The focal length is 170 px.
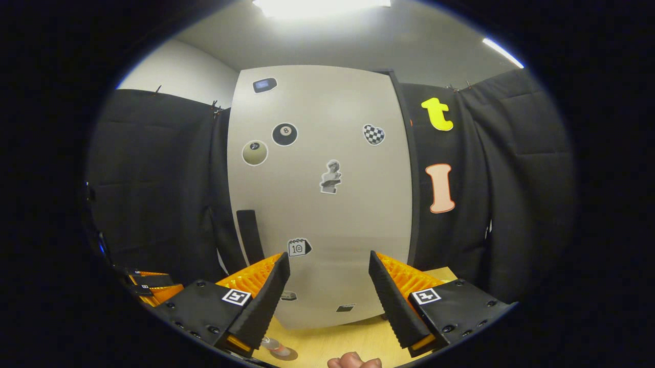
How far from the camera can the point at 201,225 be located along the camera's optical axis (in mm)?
749

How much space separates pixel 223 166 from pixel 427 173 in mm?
1152

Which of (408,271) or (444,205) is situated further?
(444,205)

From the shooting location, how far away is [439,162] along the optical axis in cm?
76.1

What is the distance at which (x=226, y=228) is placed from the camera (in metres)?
0.79

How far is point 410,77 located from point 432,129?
506mm

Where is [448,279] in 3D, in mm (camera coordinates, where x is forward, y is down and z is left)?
(539, 534, -618)

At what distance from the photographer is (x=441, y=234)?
2.437 feet

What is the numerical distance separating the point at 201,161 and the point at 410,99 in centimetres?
138.1

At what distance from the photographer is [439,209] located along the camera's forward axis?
2.467 ft

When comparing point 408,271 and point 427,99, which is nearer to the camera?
point 408,271

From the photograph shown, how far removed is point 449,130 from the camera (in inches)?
29.43

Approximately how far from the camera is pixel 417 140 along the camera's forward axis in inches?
30.99

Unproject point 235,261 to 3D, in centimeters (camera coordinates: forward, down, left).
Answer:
(79.4, 51.8, 57.2)

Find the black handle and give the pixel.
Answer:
(249,236)

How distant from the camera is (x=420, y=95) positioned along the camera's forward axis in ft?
2.60

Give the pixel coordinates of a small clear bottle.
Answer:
[275,347]

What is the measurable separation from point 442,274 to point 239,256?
1.17m
